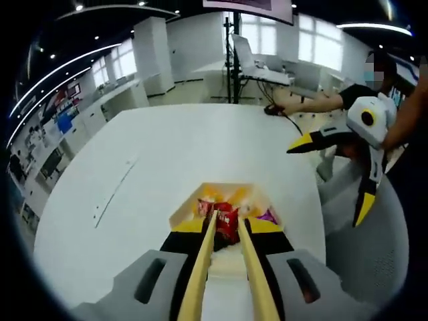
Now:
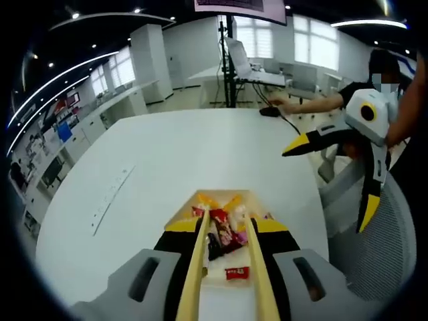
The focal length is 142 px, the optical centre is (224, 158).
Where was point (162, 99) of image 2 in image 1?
[163, 92]
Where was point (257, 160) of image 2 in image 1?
[260, 156]
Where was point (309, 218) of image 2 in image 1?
[308, 213]
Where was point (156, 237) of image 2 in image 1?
[161, 229]
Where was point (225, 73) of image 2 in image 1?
[229, 68]
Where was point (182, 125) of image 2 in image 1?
[186, 119]
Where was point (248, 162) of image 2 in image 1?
[251, 158]
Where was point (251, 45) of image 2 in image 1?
[255, 42]
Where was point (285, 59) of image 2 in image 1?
[288, 57]
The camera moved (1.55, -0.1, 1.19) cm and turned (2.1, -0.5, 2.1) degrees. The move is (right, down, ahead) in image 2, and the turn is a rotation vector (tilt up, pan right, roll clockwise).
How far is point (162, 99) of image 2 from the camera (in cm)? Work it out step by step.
Match in image 1: (163, 92)
Lens distortion: too large to triangulate
Depth: about 359.8 cm
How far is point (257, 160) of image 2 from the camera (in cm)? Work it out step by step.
Match in image 1: (260, 156)
Lens distortion: small
With the camera's turn undone = (260, 156) rotated by (-2.1, 0.5, -2.1) degrees = (261, 160)
Shift in x = 261 - 257 = 4 px, too small to triangulate
Depth: about 39.7 cm
